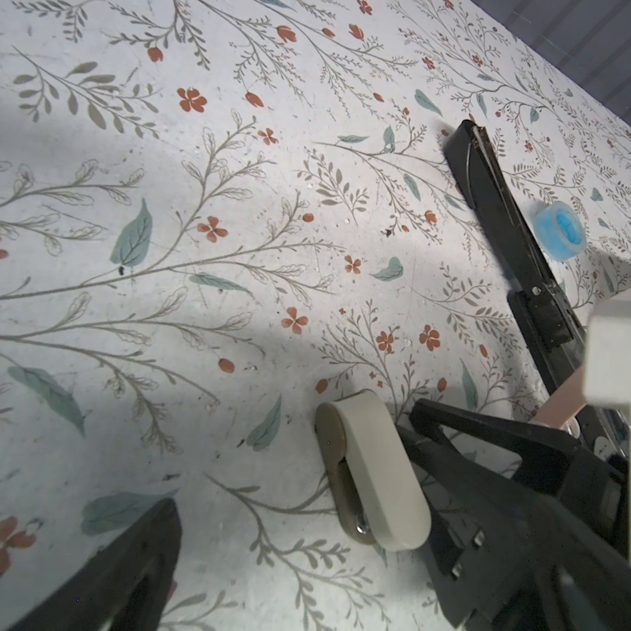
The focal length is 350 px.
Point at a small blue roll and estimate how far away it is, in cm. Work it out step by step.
Position in the image: (558, 226)
Endpoints: (545, 208), (574, 255)
Span in pixels = sqrt((574 - 545)^2 + (255 - 208)^2) = 55 px
Physical span ≈ 4.9 cm
Depth = focal length * physical span / span in pixels = 350 * 4.9 / 55 = 31.2 cm
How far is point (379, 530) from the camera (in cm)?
14.5
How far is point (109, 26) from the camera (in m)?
0.197
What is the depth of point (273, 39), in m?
0.255
